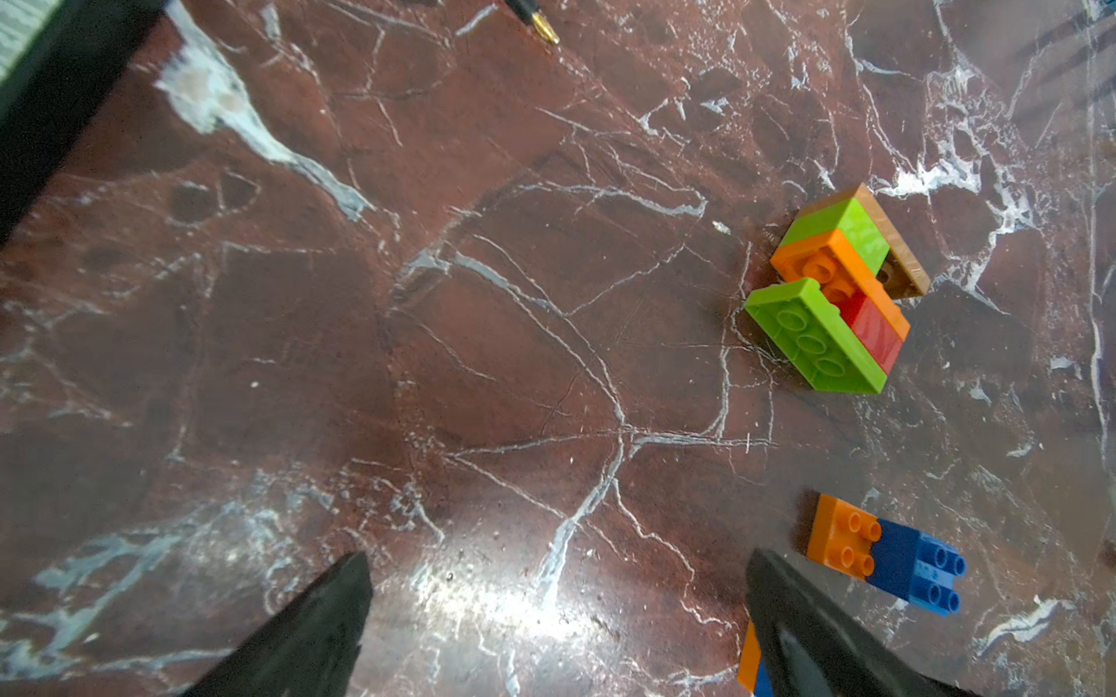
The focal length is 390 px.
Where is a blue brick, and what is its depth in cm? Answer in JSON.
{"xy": [920, 567], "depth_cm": 18.8}
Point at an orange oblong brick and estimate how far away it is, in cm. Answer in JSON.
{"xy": [846, 528], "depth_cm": 19.4}
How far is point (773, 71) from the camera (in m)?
0.207
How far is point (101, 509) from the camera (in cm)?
10.9
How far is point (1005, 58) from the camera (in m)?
0.291
